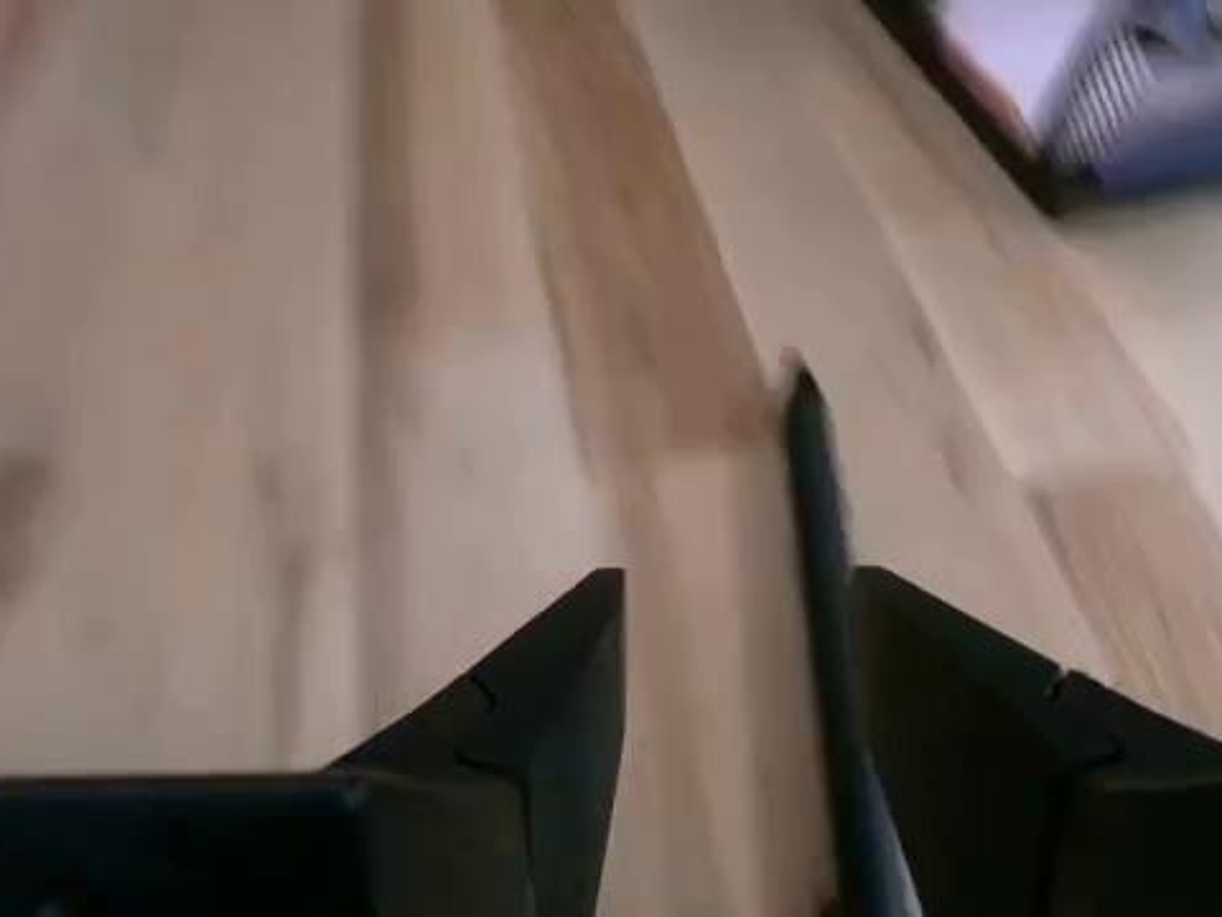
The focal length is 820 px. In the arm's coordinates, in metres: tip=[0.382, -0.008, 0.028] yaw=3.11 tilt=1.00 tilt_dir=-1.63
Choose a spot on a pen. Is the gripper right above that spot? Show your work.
Pen: pixel (823, 671)
Where the gripper would land: (729, 709)
Offset right in the picture ≈ 0.018 m
Offset up in the picture ≈ 0.007 m
Picture right, in the arm's axes = (cos(yaw), sin(yaw)) = (cos(3.11), sin(3.11)) = (-1.000, 0.032)
Picture up, in the arm's axes = (-sin(yaw), cos(yaw)) = (-0.032, -1.000)
Move = offset right * picture right + offset up * picture up = 0.018 * (-1.000, 0.032) + 0.007 * (-0.032, -1.000) = (-0.018, -0.006) m
Target = tip + move = (0.382, -0.008) + (-0.018, -0.006) = (0.364, -0.014) m
Distance to move = sqrt((-0.018)^2 + (-0.006)^2) = 0.019 m
Lined up (within 0.02 m)? 0.019 < 0.02, so yes
